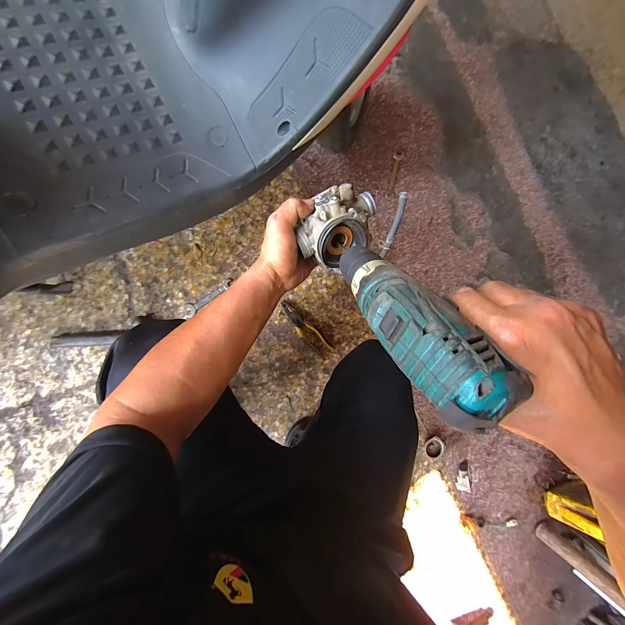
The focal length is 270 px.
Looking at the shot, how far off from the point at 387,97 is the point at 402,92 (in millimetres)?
58

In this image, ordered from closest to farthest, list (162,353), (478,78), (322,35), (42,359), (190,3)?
(162,353), (322,35), (190,3), (42,359), (478,78)

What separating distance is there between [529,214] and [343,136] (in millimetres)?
706

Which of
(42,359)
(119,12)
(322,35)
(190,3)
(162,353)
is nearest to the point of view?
(162,353)

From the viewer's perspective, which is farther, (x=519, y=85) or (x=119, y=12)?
(x=519, y=85)

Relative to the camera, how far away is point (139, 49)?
1.245ft

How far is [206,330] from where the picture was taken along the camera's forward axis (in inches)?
11.27

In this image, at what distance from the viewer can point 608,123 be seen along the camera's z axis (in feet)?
3.158

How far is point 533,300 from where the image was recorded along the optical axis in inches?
6.72

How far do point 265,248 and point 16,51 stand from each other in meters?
0.406

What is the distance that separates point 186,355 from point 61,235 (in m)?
0.248

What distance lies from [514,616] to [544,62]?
1.798 meters

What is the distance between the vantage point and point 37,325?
0.615m

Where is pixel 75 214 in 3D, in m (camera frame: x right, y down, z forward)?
(-0.303, -0.125, 0.343)

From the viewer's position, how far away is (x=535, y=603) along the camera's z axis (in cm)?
83.6

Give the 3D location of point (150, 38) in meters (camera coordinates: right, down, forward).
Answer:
(-0.229, -0.388, 0.379)

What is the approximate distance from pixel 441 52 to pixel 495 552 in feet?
5.095

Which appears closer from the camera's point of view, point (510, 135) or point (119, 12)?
point (119, 12)

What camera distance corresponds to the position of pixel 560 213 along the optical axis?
92.0cm

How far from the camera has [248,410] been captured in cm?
70.1

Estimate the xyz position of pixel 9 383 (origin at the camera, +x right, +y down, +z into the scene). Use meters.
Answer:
(-0.677, 0.157, 0.598)

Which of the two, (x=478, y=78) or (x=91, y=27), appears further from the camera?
(x=478, y=78)

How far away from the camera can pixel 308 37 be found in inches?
12.19
